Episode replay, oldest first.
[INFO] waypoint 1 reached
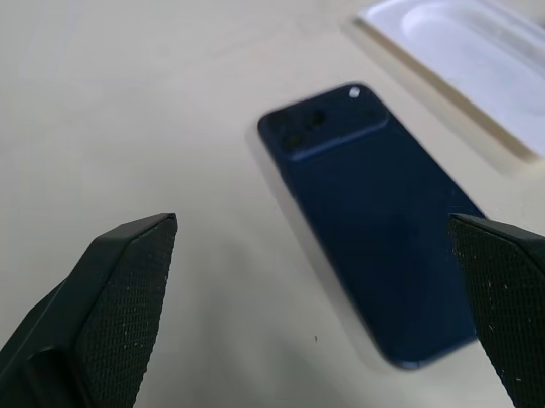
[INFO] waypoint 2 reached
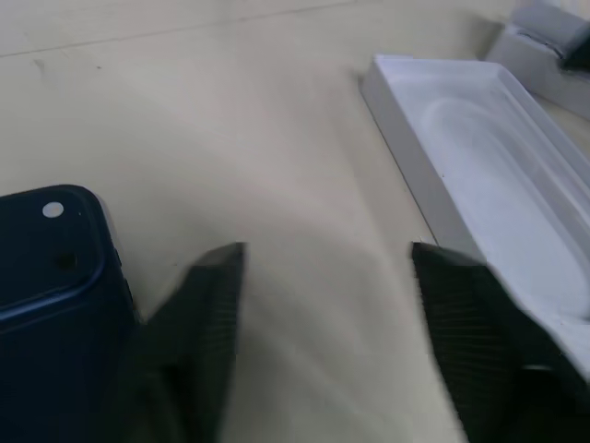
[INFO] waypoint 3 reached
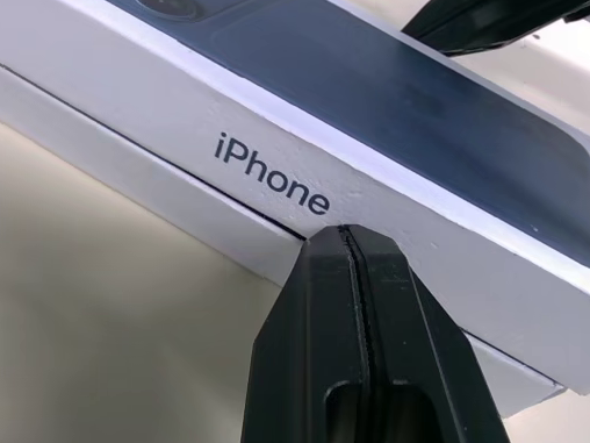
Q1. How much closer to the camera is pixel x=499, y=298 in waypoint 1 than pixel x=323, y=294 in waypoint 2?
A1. 6.1 centimeters.

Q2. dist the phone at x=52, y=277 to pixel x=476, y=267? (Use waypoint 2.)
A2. 11.9 centimeters.

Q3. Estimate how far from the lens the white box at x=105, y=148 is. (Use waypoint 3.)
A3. 11.8 centimeters.

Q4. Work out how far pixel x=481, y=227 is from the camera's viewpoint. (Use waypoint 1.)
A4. 8.8 centimeters.

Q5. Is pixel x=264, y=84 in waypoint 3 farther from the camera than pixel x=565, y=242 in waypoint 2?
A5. No.

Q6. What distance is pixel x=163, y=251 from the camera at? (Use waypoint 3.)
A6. 13.0 centimeters.

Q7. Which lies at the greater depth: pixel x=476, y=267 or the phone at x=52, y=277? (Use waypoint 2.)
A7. The phone at x=52, y=277.

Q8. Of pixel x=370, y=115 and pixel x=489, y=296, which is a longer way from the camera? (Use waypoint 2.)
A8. Pixel x=370, y=115.

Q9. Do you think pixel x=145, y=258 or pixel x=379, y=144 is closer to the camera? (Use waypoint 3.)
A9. Pixel x=379, y=144.

